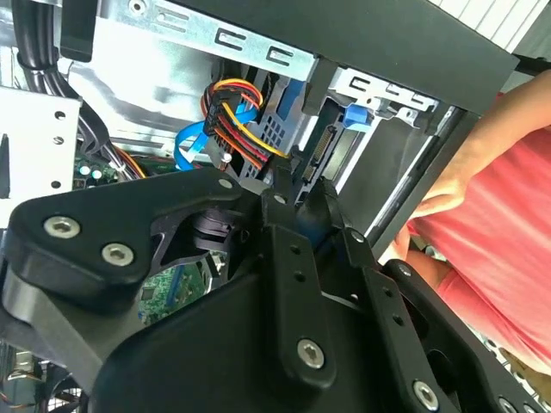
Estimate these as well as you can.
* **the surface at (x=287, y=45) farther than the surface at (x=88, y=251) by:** 3 inches
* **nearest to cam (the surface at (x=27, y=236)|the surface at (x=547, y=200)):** the surface at (x=27, y=236)
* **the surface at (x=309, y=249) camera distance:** 4 inches
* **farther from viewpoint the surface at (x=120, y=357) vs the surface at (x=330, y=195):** the surface at (x=330, y=195)
